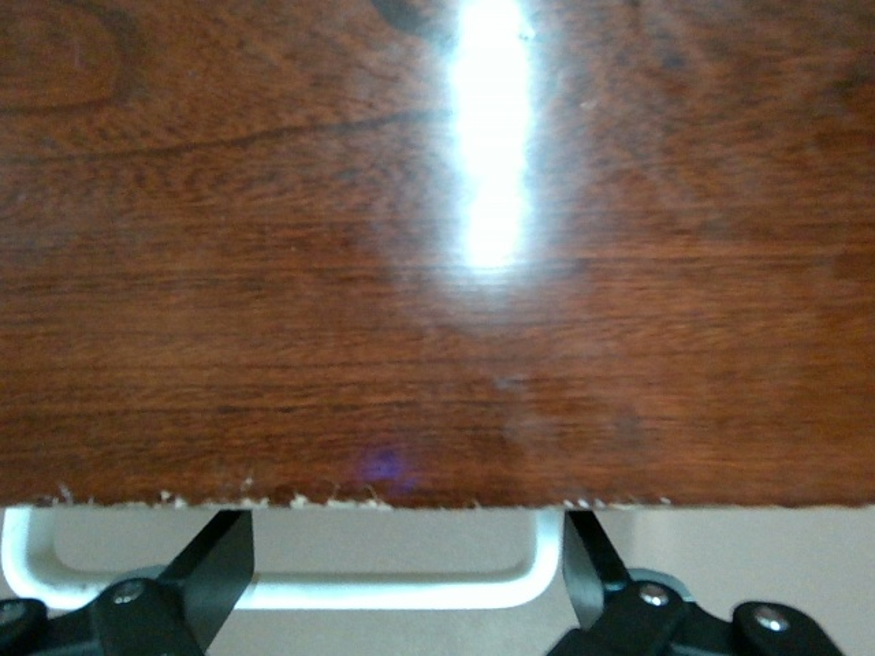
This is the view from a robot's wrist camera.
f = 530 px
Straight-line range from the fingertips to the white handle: 11.2 centimeters.
